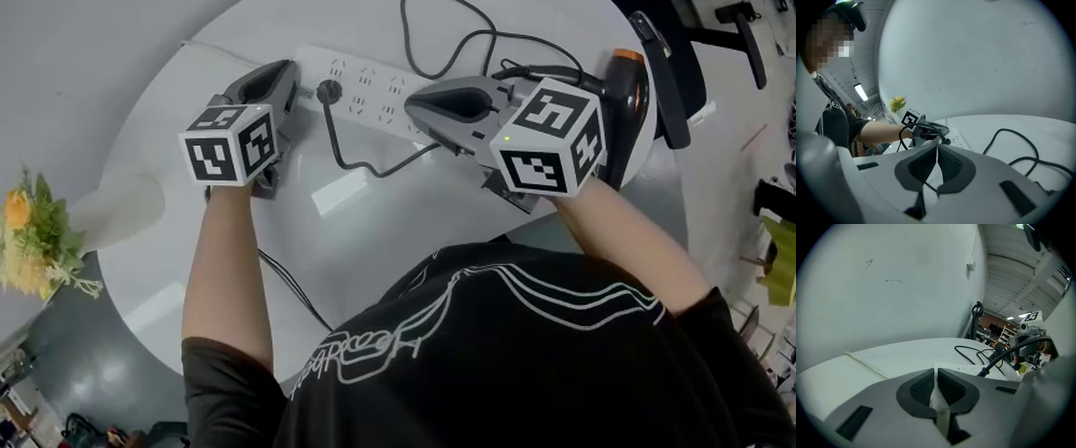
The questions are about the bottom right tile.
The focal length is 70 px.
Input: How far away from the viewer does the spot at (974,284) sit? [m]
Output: I'd say 0.577 metres.
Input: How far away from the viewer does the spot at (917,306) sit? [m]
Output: I'd say 0.227 metres.
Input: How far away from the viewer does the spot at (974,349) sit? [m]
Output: I'd say 0.320 metres.
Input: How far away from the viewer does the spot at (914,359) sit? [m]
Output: I'd say 0.162 metres.
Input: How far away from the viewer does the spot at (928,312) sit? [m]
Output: I'd say 0.283 metres.
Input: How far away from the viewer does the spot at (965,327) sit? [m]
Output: I'd say 1.002 metres.
